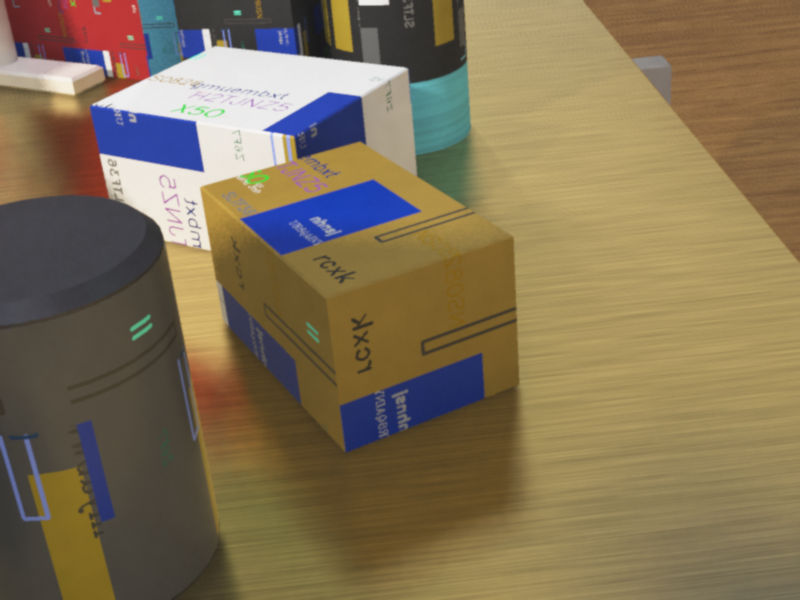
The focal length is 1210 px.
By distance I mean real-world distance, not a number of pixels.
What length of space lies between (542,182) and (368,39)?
0.117 meters

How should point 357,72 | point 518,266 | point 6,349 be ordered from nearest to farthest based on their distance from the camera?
point 6,349 < point 518,266 < point 357,72

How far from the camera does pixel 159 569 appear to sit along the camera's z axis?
347mm

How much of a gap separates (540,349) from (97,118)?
0.243 metres

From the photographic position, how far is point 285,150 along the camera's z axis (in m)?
0.513

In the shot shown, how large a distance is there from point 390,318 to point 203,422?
88 millimetres

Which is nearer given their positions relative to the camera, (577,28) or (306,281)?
(306,281)

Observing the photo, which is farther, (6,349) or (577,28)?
(577,28)

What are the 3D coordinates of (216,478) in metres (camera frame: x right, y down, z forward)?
(-0.063, 0.061, 0.412)

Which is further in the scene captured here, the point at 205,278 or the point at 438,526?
the point at 205,278

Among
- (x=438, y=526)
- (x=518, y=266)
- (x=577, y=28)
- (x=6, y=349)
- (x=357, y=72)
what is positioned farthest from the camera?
(x=577, y=28)

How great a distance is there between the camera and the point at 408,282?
402 millimetres

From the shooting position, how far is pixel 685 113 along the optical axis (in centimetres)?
269.8

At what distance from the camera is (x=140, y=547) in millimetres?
340

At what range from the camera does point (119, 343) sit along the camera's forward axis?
12.33 inches

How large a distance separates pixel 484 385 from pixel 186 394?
130 mm

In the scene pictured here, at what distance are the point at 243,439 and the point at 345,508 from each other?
0.057 m

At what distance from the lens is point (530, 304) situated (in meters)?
0.499

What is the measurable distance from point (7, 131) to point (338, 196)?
360 mm

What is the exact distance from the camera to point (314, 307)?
40.0 centimetres

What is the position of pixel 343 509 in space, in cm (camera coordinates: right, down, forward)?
(-1.8, 6.8, 39.2)

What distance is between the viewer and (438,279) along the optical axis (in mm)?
408

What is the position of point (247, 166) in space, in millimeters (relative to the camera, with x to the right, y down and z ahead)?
(-67, -58, 529)
